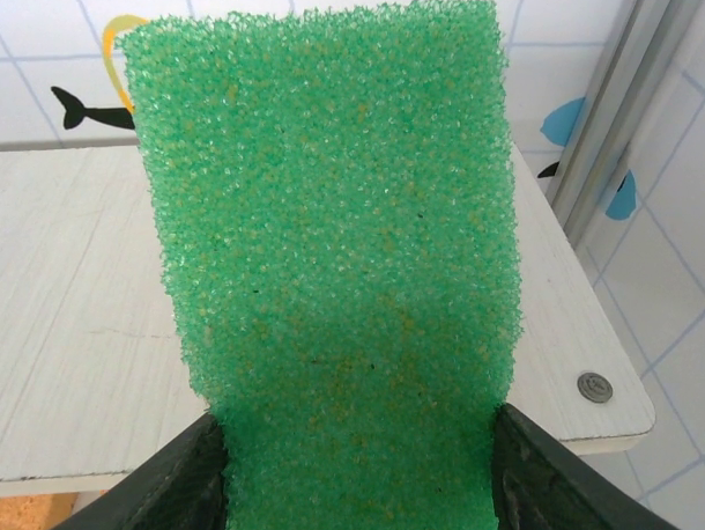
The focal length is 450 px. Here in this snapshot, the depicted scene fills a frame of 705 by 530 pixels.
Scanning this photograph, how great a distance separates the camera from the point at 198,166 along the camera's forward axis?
0.077 meters

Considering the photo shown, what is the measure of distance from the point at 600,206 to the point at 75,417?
16.14 inches

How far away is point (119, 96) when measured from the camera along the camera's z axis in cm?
33.9

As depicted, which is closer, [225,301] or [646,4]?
[225,301]

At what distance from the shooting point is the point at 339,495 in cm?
9.0

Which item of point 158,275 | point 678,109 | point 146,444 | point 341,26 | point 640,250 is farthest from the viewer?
point 640,250

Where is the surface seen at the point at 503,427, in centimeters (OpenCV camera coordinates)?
(2.9, 3.1, 8.5)

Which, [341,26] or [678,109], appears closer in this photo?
[341,26]

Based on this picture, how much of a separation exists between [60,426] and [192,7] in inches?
10.44

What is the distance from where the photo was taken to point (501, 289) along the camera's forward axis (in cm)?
8.6

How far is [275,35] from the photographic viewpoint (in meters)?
0.075

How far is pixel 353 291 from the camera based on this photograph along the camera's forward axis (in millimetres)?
83

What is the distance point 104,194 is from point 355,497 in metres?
0.224

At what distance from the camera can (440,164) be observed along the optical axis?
8.1cm

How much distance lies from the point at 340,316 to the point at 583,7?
33.2cm

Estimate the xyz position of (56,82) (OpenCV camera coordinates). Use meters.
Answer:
(-0.218, -0.134, 0.328)

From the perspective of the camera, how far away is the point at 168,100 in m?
0.075
